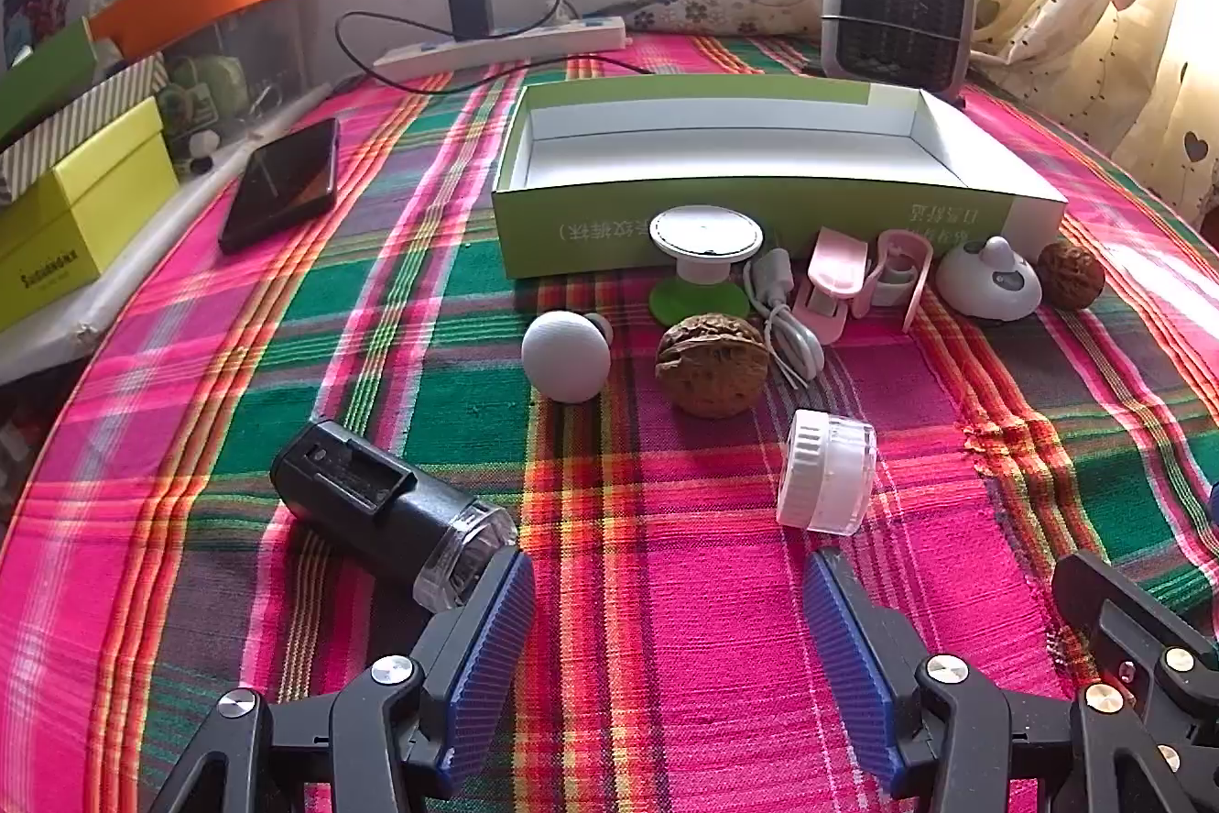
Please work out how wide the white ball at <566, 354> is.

~2.4cm

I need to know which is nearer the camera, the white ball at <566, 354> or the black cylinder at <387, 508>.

The black cylinder

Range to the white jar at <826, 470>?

~11.4cm

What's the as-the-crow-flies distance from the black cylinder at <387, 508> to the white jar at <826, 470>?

~9.5cm

